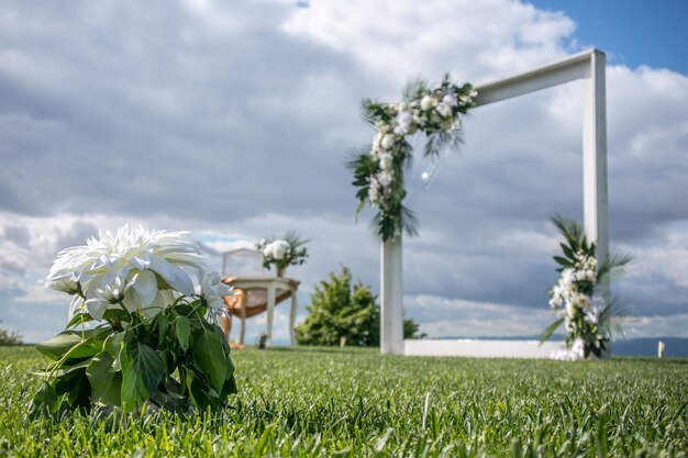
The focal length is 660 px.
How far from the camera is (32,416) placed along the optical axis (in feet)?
5.30

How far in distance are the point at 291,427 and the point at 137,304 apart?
470 millimetres

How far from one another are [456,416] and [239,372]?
1.88m

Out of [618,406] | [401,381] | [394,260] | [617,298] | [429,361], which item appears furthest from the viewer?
[394,260]

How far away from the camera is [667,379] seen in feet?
11.6

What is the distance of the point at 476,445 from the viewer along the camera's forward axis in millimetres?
1233

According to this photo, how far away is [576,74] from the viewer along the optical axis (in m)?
6.99

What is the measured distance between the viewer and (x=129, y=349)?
58.4 inches

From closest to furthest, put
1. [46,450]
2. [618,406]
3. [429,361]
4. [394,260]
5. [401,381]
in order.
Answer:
1. [46,450]
2. [618,406]
3. [401,381]
4. [429,361]
5. [394,260]

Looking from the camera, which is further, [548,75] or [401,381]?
[548,75]

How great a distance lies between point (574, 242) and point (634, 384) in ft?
12.3

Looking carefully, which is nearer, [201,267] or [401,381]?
[201,267]

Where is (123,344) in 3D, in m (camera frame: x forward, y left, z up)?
(1.47, 0.49, -0.26)

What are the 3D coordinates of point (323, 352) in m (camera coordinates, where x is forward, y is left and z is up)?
(7.09, 0.22, -1.33)

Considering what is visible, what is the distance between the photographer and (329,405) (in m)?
1.92

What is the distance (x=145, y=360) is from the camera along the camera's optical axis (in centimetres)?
146

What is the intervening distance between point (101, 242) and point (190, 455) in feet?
2.09

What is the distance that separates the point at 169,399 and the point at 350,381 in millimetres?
1358

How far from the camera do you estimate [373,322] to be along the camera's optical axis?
458 inches

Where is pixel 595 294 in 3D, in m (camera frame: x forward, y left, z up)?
(6.60, -2.53, -0.66)

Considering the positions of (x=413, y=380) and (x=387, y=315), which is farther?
(x=387, y=315)

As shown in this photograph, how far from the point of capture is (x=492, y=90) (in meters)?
7.75

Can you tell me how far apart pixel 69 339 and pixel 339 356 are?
4132mm
